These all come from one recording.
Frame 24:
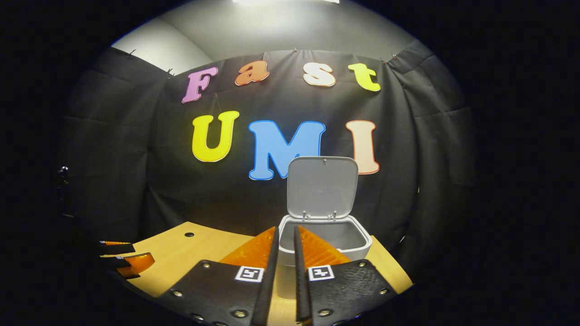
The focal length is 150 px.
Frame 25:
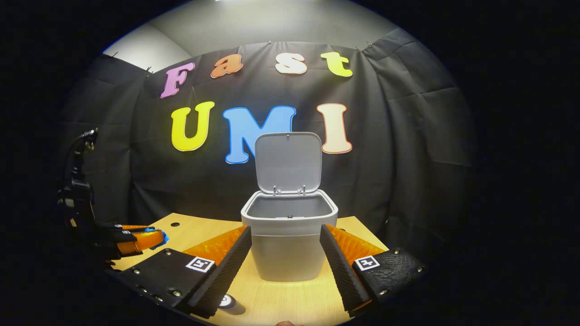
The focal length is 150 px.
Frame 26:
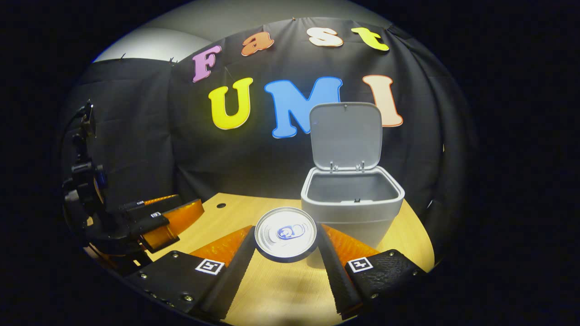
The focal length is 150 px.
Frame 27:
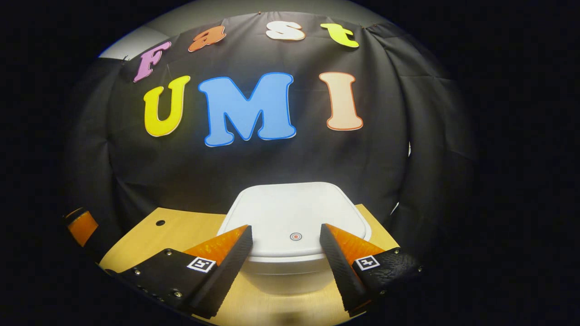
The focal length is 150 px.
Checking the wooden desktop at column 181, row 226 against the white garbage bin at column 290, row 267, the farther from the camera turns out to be the wooden desktop.
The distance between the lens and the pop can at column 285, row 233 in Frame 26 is 12cm.
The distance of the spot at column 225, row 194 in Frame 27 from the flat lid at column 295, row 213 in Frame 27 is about 42cm.
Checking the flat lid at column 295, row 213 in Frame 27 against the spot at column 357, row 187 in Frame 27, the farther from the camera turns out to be the spot at column 357, row 187 in Frame 27.
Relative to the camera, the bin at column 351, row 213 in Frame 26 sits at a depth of 20cm.
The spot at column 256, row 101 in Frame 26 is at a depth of 61cm.
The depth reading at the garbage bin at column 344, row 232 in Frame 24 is 38cm.
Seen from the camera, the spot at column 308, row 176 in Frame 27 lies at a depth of 55cm.
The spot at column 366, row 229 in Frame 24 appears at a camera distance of 61cm.
